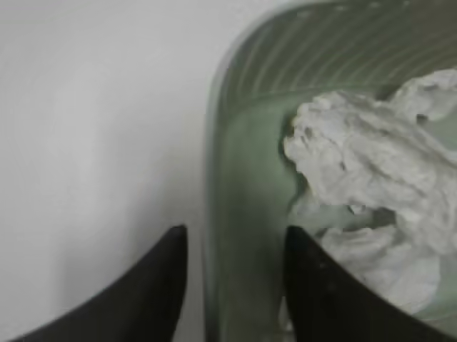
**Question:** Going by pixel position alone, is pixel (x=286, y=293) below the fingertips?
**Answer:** yes

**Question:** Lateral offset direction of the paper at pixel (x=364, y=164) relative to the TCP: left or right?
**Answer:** right

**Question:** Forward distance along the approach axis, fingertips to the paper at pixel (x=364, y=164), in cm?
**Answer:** 4.0

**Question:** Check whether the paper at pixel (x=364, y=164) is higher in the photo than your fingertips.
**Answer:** yes

